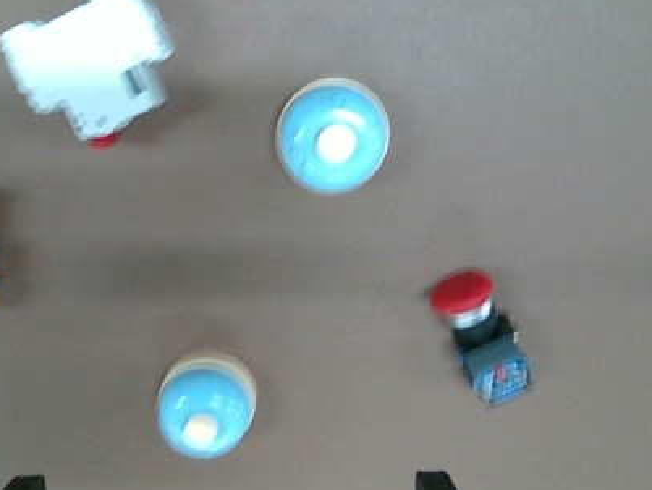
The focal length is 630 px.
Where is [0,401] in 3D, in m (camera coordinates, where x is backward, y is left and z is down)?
(-0.408, 0.223, 0.108)

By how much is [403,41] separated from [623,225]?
174 mm

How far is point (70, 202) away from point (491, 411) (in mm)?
304

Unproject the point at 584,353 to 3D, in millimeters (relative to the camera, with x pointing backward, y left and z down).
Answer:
(-416, -166, 70)

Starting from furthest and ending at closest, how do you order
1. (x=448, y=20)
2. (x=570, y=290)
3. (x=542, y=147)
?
(x=570, y=290)
(x=542, y=147)
(x=448, y=20)

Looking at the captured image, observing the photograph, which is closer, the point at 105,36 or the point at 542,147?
the point at 105,36

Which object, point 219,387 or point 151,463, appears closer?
point 219,387

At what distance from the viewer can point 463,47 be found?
0.36 meters

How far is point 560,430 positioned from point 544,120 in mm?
209

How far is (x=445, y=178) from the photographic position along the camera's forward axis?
380 millimetres

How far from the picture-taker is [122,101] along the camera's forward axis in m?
0.32

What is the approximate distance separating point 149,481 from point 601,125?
1.224 feet

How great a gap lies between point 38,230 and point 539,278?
314 millimetres

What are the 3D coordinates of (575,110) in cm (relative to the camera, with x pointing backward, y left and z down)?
(-37.2, -14.2, -7.7)

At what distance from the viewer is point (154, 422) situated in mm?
418

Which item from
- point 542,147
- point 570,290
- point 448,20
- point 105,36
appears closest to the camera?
point 105,36

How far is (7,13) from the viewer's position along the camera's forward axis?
1.112 feet

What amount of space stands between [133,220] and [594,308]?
294 mm

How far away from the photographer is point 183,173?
0.37 m

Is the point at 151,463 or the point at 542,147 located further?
the point at 151,463

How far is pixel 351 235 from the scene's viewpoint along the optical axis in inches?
15.24

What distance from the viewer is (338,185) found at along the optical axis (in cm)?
34.9

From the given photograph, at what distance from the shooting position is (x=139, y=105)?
325 millimetres
